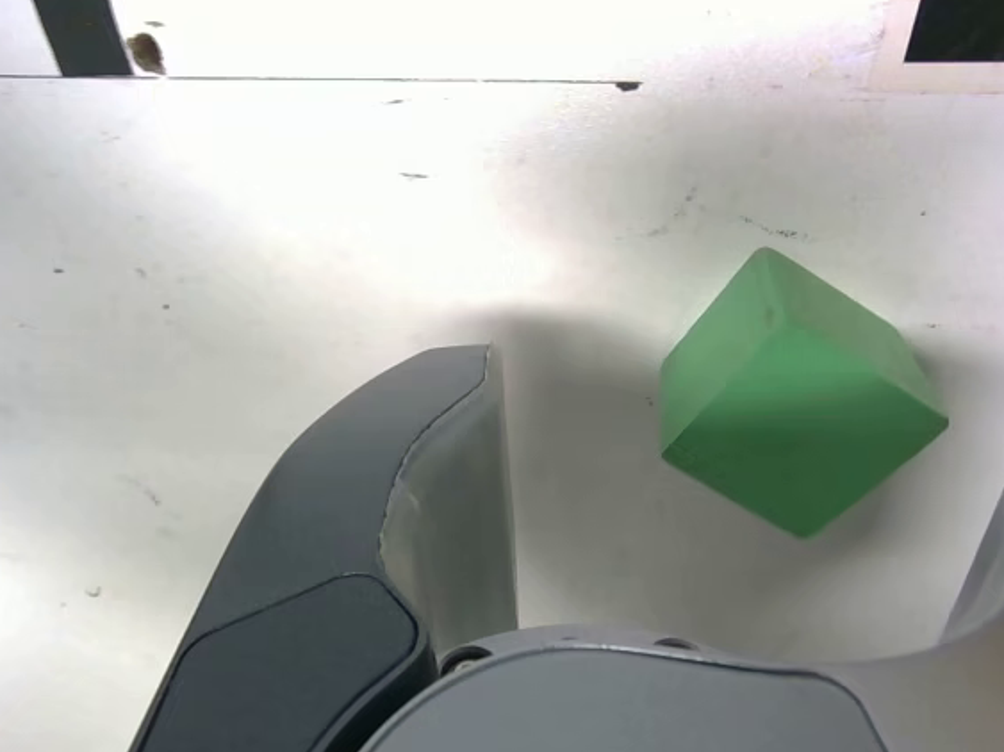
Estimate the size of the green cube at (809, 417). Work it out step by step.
Physical span ≈ 5.3 cm
Endpoints: (696, 324), (883, 479)
Apparent span = √((883 − 696)² + (479 − 324)²) = 243 px
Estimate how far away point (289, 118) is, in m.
0.16
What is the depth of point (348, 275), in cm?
18.3
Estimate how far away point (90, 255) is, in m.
0.20
